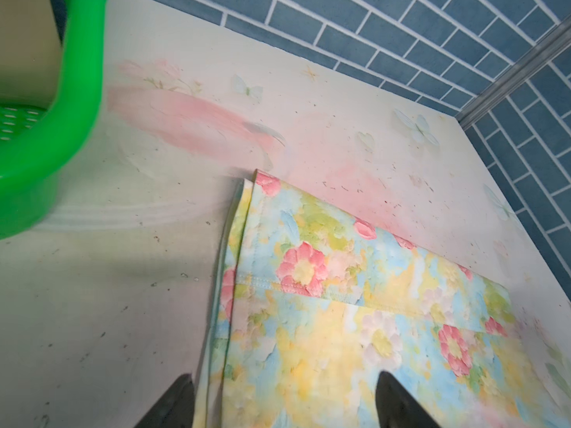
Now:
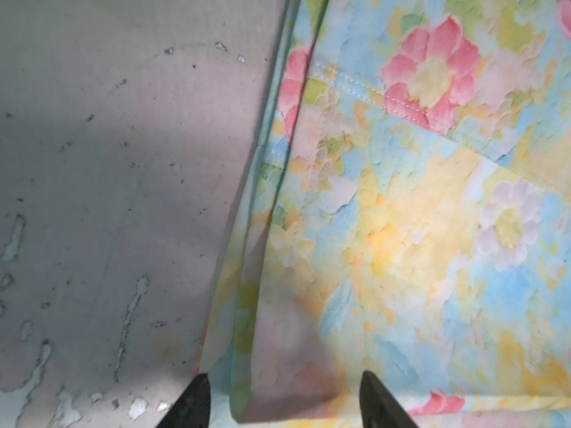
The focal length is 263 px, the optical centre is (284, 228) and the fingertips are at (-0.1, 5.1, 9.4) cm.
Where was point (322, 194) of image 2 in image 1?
[255, 350]
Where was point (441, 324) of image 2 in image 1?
[359, 427]
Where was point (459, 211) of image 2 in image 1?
[345, 339]
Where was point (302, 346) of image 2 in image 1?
out of view
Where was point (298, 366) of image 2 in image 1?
out of view
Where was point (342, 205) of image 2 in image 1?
[269, 354]
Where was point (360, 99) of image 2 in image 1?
[267, 288]
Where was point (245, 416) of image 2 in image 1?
out of view
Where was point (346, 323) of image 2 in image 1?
out of view
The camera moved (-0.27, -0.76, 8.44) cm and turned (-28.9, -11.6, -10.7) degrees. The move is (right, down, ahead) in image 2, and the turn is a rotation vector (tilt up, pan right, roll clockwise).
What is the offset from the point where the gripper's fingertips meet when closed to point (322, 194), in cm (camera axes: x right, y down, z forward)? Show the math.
Match in image 1: (255, 350)
Lens distortion: small, but non-square pixels can throw off triangulation
Depth by eye ≈ 11.9 cm
Right of the camera = (x − centre x) × depth ÷ focal length = (322 − 284) × 11.9 ÷ 263 = 1.7 cm
Down from the camera = (y − centre y) × depth ÷ focal length = (194 − 228) × 11.9 ÷ 263 = -1.5 cm
From the fingertips = (right, down, depth) − fingertips = (1.7, -1.5, 11.9) − (-0.1, 5.1, 9.4) = (1.8, -6.6, 2.5) cm
Is that point where the fingertips would close? no
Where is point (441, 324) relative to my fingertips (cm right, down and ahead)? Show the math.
Match in image 1: (359, 427)
Lens distortion: small
Without the rotation = (359, 427) rotated by (28.9, 11.6, 10.7) degrees = (376, 285)
Parallax in x = 376 − 441 = -65 px
Pixels from centre = 376 − 284 = 92 px
Depth = (focal length × move right − pixels from centre × move ahead) ÷ parallax = (263 × (-0.27) − 92 × 8.44) ÷ (-65) = (-71.01 − 776.48) ÷ (-65) = -847.49 ÷ (-65) = 13.0 cm
Right of the camera ≈ 7.8 cm
Down from the camera ≈ 4.4 cm
From the fingertips = (right, down, depth) − fingertips = (7.8, 4.4, 13.0) − (-0.1, 5.1, 9.4) = (7.9, -0.7, 3.6) cm
Is that point where the fingertips would close? no
